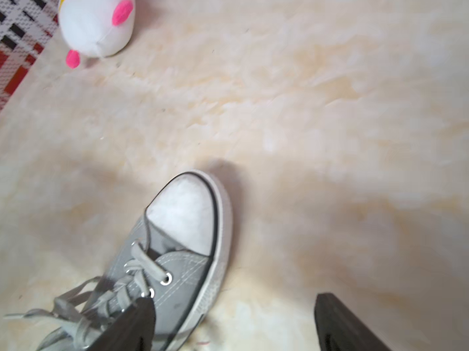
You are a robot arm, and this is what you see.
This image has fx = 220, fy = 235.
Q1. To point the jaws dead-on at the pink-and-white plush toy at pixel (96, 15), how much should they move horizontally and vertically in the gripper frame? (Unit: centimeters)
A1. left 18.7 cm and up 14.8 cm

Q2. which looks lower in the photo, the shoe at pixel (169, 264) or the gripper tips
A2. the gripper tips

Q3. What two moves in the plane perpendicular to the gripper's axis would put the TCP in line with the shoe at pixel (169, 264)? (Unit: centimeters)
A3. left 4.7 cm and down 3.4 cm

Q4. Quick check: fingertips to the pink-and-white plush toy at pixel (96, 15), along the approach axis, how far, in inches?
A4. approximately 11.9 in

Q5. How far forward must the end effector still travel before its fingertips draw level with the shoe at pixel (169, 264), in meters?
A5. approximately 0.060 m

